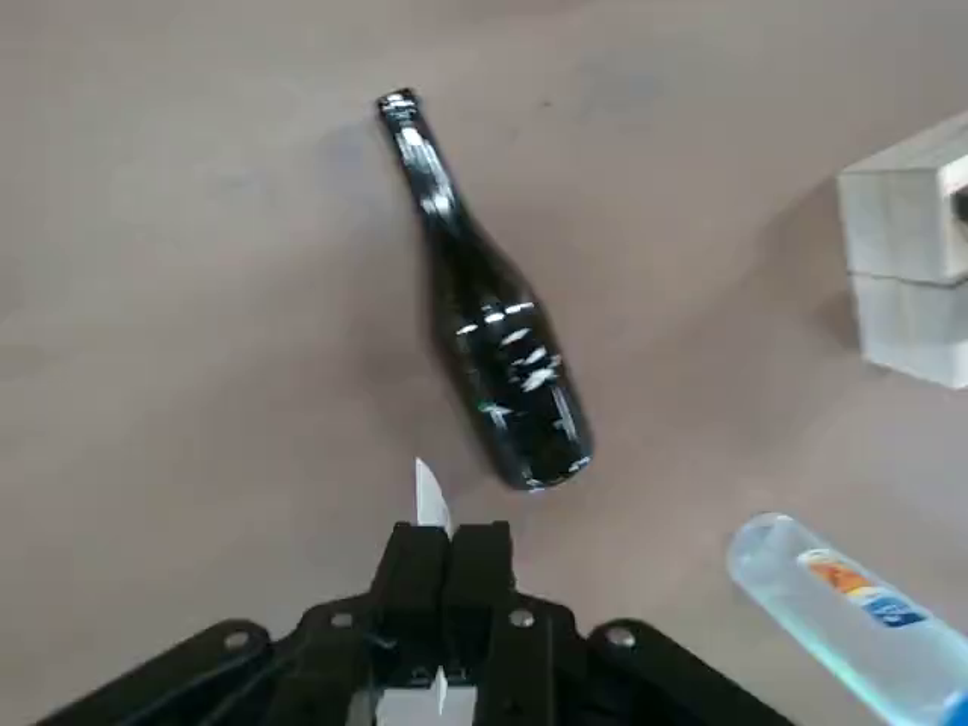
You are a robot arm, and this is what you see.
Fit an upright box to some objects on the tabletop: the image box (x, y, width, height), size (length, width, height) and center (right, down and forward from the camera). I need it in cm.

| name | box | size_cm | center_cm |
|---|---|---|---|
| dark glass bottle | [377, 89, 216, 401] | [28.5, 7.5, 8.5] | [-0.8, -4.6, 42.5] |

